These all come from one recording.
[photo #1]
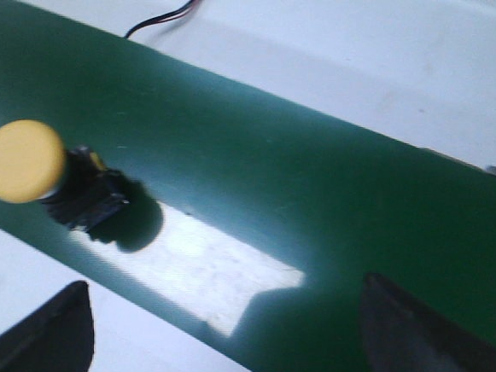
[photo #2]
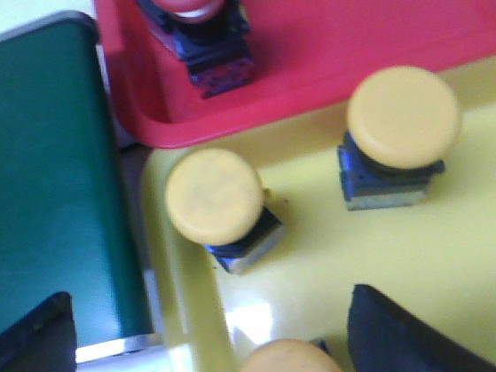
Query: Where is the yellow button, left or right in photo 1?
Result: left
